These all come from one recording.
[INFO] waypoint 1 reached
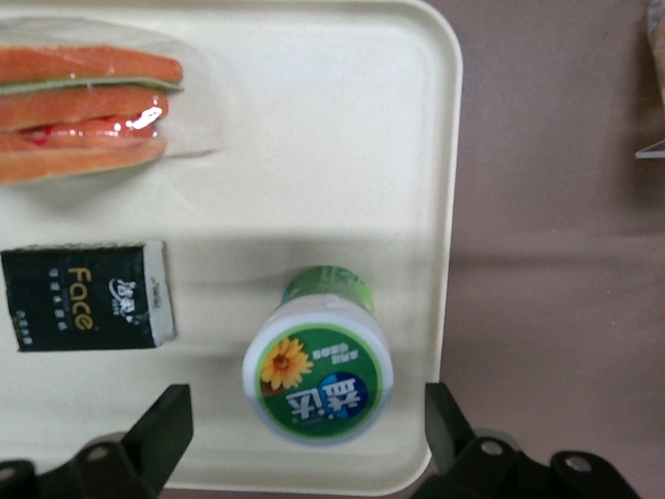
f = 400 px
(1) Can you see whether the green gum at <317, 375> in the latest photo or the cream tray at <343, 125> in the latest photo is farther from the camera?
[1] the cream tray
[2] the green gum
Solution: 1
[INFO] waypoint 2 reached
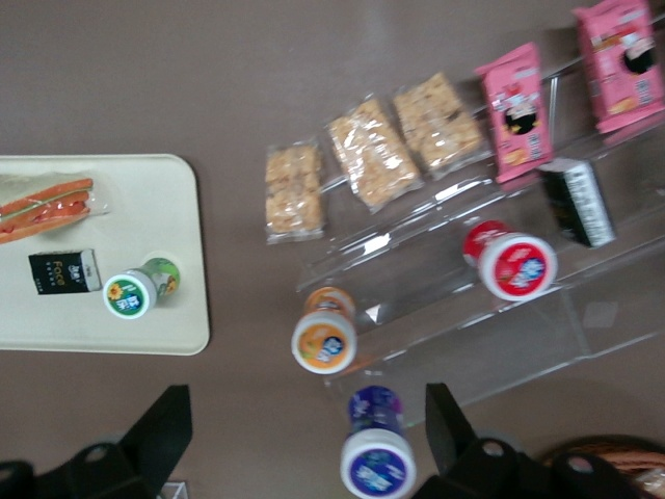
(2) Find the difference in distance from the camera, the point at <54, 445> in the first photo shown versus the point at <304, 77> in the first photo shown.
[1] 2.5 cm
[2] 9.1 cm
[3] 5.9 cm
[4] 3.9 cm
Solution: 4
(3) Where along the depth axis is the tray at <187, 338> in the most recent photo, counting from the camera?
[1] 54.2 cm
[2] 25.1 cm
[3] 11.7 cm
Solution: 1
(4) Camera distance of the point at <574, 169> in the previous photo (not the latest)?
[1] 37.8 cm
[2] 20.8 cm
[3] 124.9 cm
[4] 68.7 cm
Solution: 2
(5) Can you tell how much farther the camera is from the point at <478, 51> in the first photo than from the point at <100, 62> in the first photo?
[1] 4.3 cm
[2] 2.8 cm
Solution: 1
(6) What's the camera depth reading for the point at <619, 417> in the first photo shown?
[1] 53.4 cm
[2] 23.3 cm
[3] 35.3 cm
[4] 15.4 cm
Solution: 2
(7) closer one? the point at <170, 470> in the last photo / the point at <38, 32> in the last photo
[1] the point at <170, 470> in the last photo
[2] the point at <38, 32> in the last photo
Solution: 1
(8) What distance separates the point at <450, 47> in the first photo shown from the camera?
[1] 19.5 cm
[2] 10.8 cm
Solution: 1
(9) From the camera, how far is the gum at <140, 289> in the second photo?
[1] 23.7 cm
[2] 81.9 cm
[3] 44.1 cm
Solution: 3
